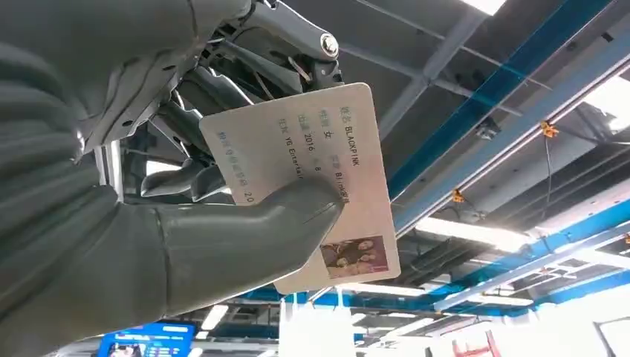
What's the z-distance of pixel (397, 62) from the camera? Use metres. Round it. Leave out the unit.
2.0

